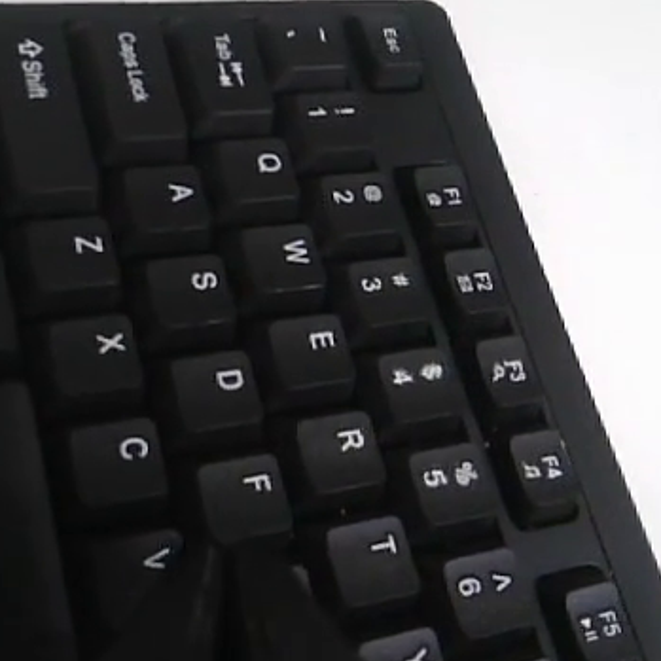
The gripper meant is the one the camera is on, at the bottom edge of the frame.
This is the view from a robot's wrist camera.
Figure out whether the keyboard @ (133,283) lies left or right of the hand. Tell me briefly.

It's left for the keyboard.

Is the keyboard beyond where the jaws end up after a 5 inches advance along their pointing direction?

no

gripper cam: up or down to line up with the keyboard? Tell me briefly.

Move the hand up.

